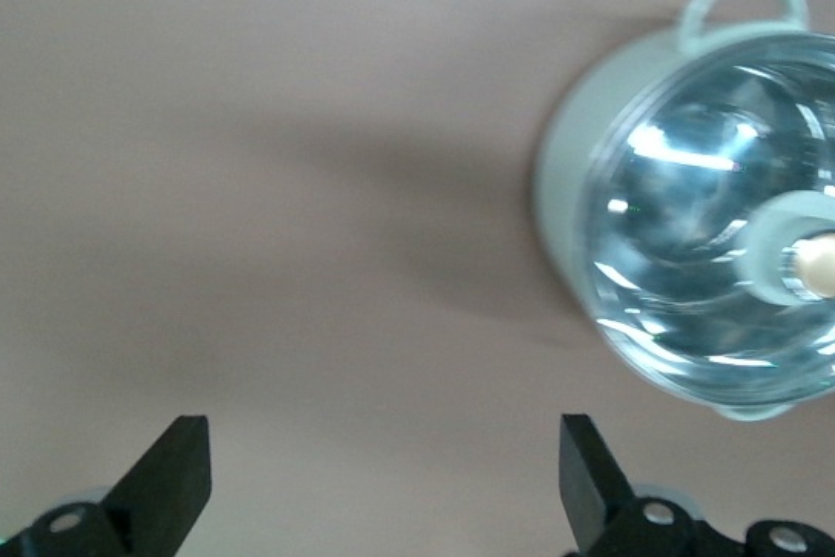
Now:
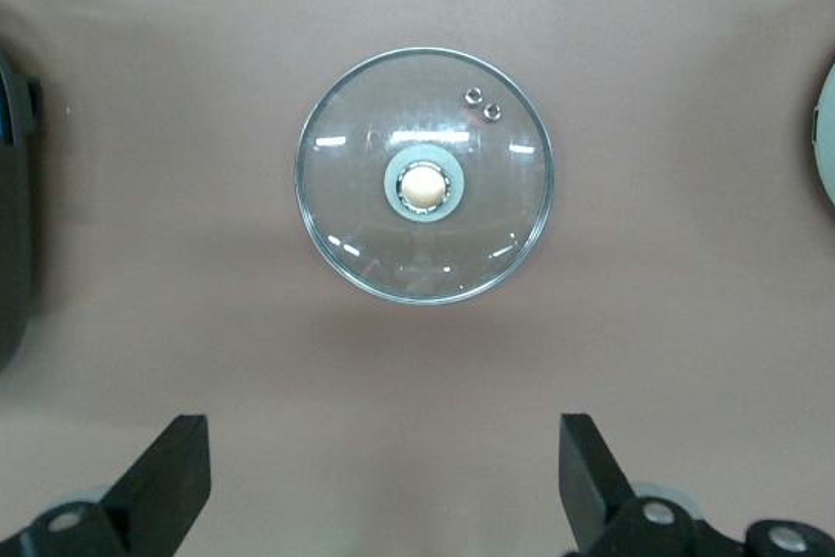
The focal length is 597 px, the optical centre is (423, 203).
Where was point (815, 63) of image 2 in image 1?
[560, 88]
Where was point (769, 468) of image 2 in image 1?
[449, 493]
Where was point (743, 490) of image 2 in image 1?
[420, 509]
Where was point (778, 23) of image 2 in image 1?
[526, 34]
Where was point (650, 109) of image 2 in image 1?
[368, 103]
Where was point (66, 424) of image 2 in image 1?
out of view
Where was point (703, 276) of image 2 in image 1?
[405, 295]
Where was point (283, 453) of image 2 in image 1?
out of view
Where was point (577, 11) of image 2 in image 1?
out of view
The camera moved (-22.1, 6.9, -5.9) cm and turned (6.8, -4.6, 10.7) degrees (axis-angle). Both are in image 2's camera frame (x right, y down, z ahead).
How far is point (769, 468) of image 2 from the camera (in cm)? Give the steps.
In image 1: (449, 493)
Lens distortion: small
Corrected for the turn = (449, 493) rotated by (-6.8, 4.6, -10.7) degrees = (565, 574)
Parallax in x = 565 - 769 = -204 px
Pixels from centre = 565 - 423 = 142 px
Depth = (focal length * move right - pixels from centre * move ahead) / parallax = (597 * (-22.1) - 142 * (-5.9)) / (-204) = (-13193.7 - (-837.8)) / (-204) = -12355.9 / (-204) = 60.6 cm
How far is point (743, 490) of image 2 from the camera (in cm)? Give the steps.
In image 1: (420, 509)
Lens distortion: small
Corrected for the turn = (420, 509) rotated by (-6.8, 4.6, -10.7) degrees = (538, 597)
Parallax in x = 538 - 743 = -205 px
Pixels from centre = 538 - 423 = 115 px
Depth = (focal length * move right - pixels from centre * move ahead) / parallax = (597 * (-22.1) - 115 * (-5.9)) / (-205) = (-13193.7 - (-678.5)) / (-205) = -12515.2 / (-205) = 61.0 cm
